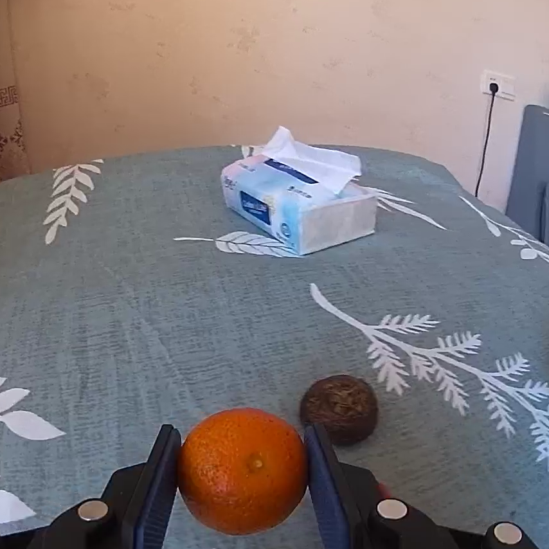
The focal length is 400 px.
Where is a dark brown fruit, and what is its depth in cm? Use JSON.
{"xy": [338, 409], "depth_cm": 18.4}
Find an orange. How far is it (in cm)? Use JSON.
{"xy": [242, 470], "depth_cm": 10.3}
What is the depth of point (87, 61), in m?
0.80
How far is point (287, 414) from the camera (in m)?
0.20
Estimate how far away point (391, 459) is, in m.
0.18
